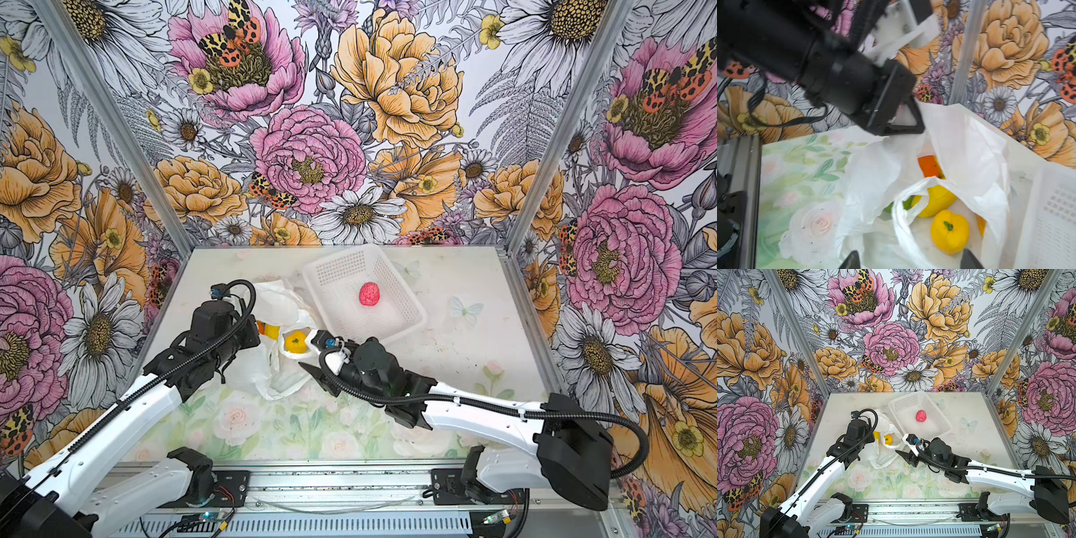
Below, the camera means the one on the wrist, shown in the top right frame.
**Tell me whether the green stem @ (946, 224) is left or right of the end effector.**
right

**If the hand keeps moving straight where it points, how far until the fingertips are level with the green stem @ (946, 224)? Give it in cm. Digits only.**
16.0

